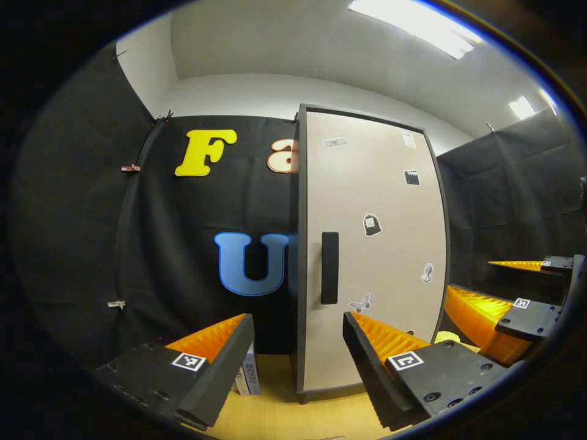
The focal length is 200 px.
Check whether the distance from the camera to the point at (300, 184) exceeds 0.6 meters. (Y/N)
N
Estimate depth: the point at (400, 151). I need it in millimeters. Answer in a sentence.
The camera sees the point at (400, 151) at a depth of 413 millimeters.
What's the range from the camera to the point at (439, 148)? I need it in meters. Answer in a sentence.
From the lens, the point at (439, 148) is about 1.218 meters away.
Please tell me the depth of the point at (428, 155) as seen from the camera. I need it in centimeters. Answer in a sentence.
The camera sees the point at (428, 155) at a depth of 42.0 centimeters.
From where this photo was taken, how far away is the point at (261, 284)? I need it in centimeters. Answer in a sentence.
In this image, the depth of the point at (261, 284) is roughly 77.5 centimeters.
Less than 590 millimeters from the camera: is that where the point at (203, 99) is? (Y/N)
N
